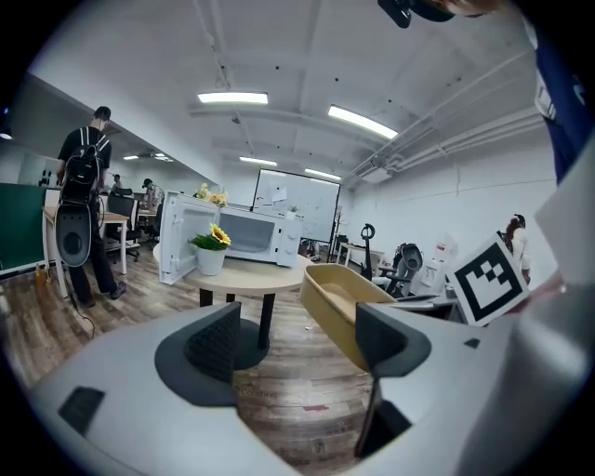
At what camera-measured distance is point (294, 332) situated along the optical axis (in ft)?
3.835

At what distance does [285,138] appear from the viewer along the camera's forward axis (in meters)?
3.644

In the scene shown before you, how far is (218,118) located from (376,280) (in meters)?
4.792

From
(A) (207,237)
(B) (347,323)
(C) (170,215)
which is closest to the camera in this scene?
(B) (347,323)

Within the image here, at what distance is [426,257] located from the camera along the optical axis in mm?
2280

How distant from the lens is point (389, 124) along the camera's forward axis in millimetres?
1972

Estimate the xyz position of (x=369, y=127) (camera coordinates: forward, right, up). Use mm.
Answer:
(1832, 1177, 1818)

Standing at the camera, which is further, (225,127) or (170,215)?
(225,127)

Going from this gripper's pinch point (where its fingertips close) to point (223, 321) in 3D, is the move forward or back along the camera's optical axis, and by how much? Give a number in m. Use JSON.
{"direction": "back", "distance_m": 0.048}

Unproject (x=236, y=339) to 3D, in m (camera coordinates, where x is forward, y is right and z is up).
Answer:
(0.071, -0.038, -0.064)

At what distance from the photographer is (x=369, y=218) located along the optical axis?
4457mm

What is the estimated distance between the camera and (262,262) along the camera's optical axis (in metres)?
0.735

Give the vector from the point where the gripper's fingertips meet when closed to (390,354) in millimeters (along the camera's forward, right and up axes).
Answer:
(-62, 35, -2)

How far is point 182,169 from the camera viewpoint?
3319mm

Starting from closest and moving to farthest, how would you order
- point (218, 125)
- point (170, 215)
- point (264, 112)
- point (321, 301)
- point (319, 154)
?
point (321, 301) → point (170, 215) → point (264, 112) → point (218, 125) → point (319, 154)

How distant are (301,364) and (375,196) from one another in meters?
4.898

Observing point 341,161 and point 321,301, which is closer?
point 321,301

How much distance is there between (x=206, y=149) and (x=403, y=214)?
6.151m

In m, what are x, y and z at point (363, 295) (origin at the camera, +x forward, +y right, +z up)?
(0.219, 0.111, -0.100)

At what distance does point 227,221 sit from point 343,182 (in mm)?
5466

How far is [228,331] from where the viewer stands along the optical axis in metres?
0.064

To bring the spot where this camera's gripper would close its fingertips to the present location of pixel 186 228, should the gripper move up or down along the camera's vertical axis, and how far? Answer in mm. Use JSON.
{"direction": "up", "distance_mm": 81}

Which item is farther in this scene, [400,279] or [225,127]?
[225,127]

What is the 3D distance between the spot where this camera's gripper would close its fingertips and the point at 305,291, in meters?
0.068

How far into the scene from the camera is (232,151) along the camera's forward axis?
4096 mm

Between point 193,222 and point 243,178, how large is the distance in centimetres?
517.1

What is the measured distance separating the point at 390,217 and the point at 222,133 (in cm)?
554.7
